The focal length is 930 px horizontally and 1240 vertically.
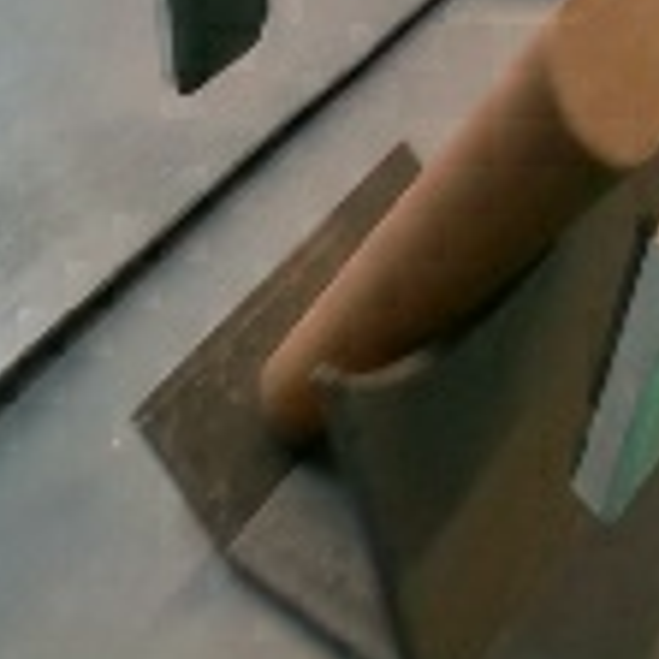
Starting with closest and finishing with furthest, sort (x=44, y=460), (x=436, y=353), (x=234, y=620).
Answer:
(x=436, y=353) < (x=234, y=620) < (x=44, y=460)

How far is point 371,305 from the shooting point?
0.680ft

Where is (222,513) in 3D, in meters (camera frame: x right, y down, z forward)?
(-0.030, 0.040, 0.264)

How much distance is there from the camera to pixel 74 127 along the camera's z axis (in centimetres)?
40.9

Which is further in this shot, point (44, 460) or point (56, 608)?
point (44, 460)

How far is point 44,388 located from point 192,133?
0.370 ft

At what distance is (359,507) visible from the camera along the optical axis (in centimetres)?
18.8

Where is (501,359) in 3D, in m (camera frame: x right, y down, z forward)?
(0.038, 0.005, 0.205)

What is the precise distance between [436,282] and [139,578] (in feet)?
0.440

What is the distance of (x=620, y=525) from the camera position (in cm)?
23.0

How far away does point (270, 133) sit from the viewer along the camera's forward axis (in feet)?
1.436

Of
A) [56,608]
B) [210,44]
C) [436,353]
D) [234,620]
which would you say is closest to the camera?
[210,44]

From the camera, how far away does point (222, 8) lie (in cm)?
16.7

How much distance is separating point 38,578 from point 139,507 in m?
0.036

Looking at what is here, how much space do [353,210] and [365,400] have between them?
0.438 ft

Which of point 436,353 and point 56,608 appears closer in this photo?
point 436,353

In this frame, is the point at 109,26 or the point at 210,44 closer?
the point at 210,44

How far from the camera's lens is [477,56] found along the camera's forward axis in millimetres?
442

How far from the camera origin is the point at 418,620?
20.0 centimetres

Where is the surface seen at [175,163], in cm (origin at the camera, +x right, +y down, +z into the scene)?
(-6.8, -5.5, 41.7)

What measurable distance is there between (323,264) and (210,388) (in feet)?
0.162

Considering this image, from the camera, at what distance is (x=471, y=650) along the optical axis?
216 millimetres

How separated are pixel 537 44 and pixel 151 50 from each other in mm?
311
